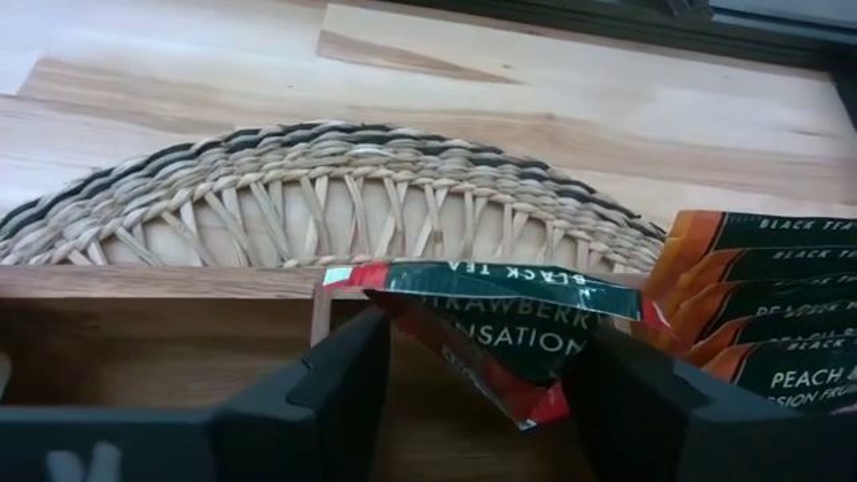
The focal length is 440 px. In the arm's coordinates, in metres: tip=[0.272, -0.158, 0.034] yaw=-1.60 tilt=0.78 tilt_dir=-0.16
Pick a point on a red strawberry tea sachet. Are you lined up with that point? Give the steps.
Red strawberry tea sachet: at (496, 328)
Spot straight below the gripper: (472, 317)
Gap right in the image ≈ -0.002 m
Gap up in the image ≈ -0.009 m
Image right, in the arm's axes = (cos(yaw), sin(yaw)) = (cos(-1.60), sin(-1.60)) = (-0.029, -1.000)
Image up, in the arm's axes = (-sin(yaw), cos(yaw)) = (1.000, -0.029)
Move = gap right · image right + gap up · image up = -0.002 · (-0.029, -1.000) + (-0.009) · (1.000, -0.029) = (-0.009, 0.002) m
New position = tip + move = (0.272, -0.158) + (-0.009, 0.002) = (0.263, -0.156) m
Length of the move = √((-0.009)² + 0.002²) = 0.009 m
Lined up (within 0.02 m)? 0.009 < 0.02, so yes
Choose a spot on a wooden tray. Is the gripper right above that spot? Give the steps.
Wooden tray: at (147, 328)
Spot straight below the gripper: (472, 317)
Gap right in the image ≈ -0.087 m
Gap up in the image ≈ -0.001 m
Image right, in the arm's axes = (cos(yaw), sin(yaw)) = (cos(-1.60), sin(-1.60)) = (-0.029, -1.000)
Image up, in the arm's axes = (-sin(yaw), cos(yaw)) = (1.000, -0.029)
Move = gap right · image right + gap up · image up = -0.087 · (-0.029, -1.000) + (-0.001) · (1.000, -0.029) = (0.002, 0.087) m
New position = tip + move = (0.272, -0.158) + (0.002, 0.087) = (0.274, -0.071) m
Length of the move = √(0.002² + 0.087²) = 0.087 m
Lined up (within 0.02 m)? 0.087 ≥ 0.02, so no
